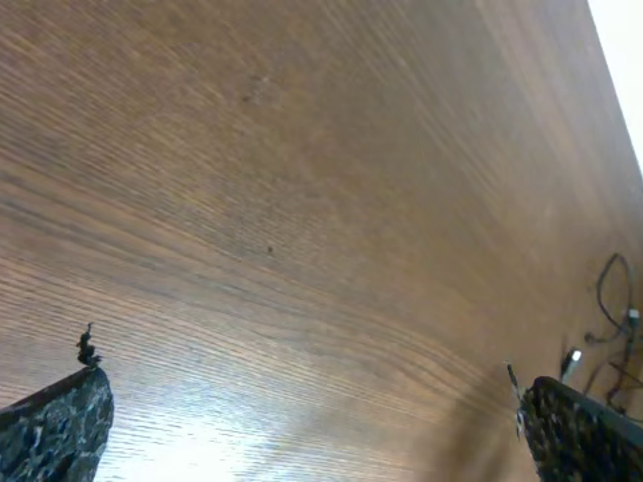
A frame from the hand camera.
Looking at this photo, would you say the surface at <255, 308> is nearer to the camera than the surface at <532, 118>? Format: JSON

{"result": true}

I wonder if the surface at <489, 391> is further away from the camera than the surface at <501, 139>. Format: JSON

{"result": true}

whats closer to the camera the surface at <476, 339> or the surface at <162, 426>
Format: JSON

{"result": "surface at <162, 426>"}

Quick one: depth of the surface at <469, 407> (centimetres)? Format: JSON

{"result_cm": 42.1}

How far does the surface at <532, 118> sit from the surface at <489, 391> (centimetres)? Format: JSON

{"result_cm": 27.4}

